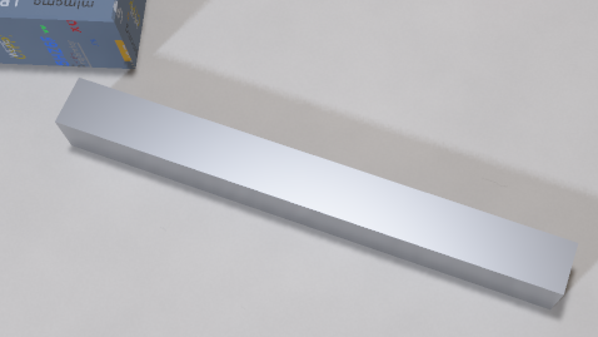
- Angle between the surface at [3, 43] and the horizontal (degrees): 90°
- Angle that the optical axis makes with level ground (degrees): 65°
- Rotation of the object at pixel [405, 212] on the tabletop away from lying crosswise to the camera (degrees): 21°
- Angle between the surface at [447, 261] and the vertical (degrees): 1°
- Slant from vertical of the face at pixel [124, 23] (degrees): 0°
